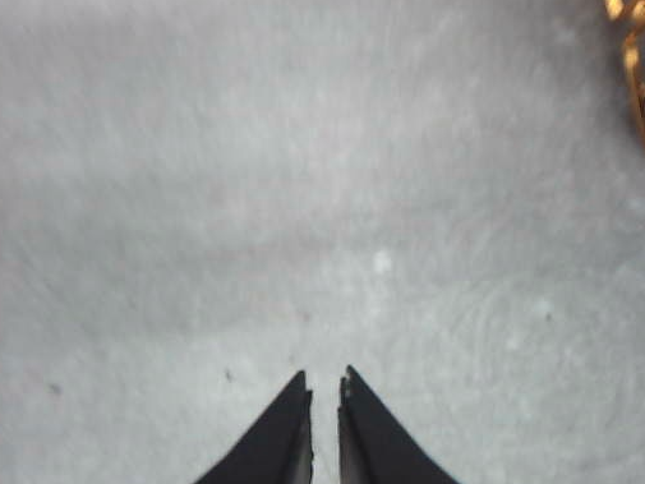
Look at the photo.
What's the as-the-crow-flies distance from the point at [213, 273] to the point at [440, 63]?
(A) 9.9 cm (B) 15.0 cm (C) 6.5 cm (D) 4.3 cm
B
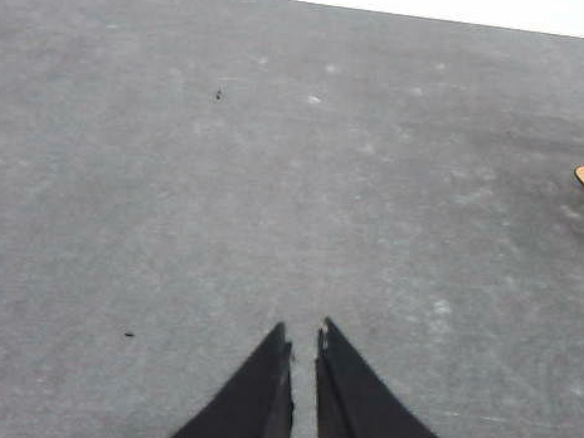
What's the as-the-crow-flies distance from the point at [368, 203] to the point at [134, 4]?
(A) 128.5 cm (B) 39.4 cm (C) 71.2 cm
B
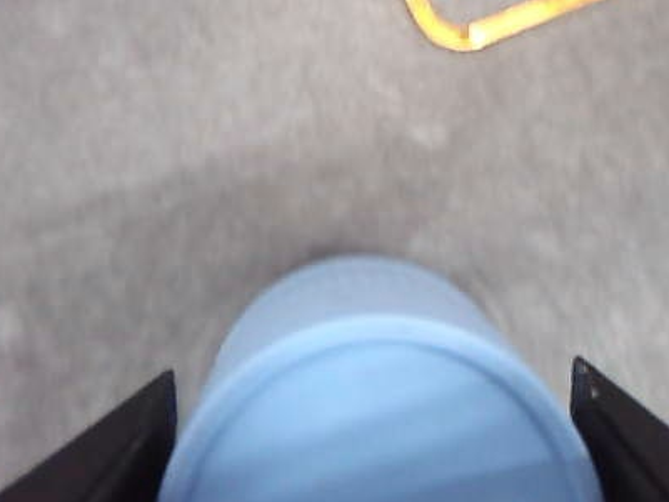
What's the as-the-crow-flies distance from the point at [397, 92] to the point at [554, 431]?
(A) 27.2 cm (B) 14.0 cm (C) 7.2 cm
B
